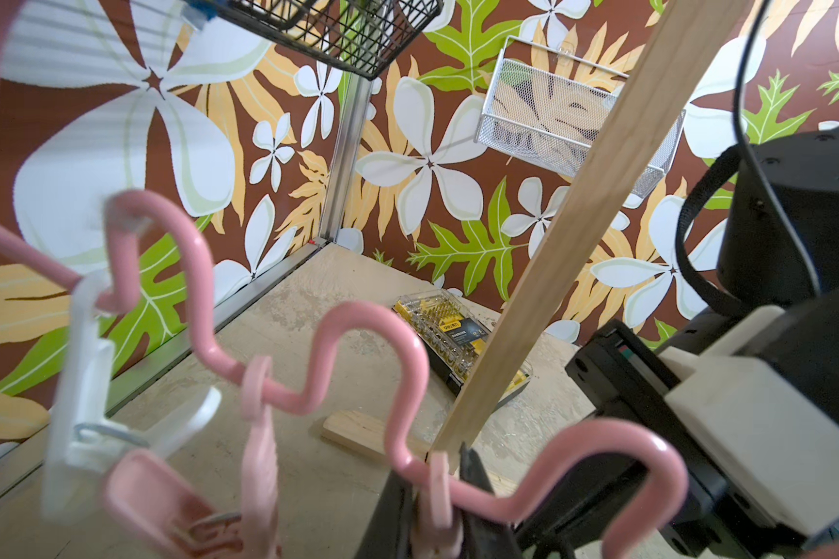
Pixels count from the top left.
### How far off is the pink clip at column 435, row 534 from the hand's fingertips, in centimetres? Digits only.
3.1

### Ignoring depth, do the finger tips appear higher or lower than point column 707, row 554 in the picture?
higher

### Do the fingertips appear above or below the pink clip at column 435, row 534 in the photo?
above

